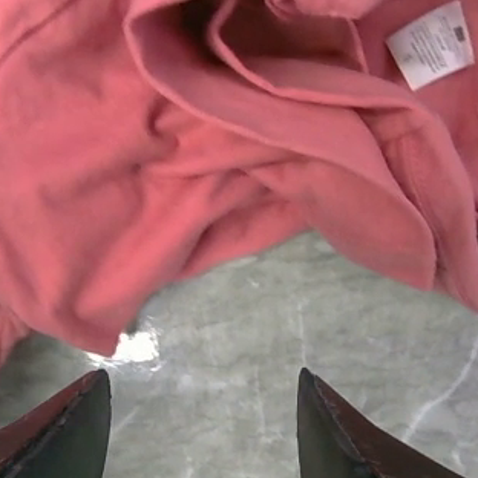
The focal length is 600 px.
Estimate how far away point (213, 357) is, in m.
0.282
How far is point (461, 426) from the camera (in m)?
0.279
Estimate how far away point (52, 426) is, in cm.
10.6
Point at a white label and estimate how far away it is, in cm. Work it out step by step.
Position in the image: (429, 48)
Opposite edges: (397, 62), (468, 30)
Apparent size = sqrt((468 - 397)^2 + (62 - 30)^2) = 78 px
Actual size ≈ 3.2 cm
Distance from the camera = focal length * actual size / apparent size = 600 * 3.2 / 78 = 24.6 cm
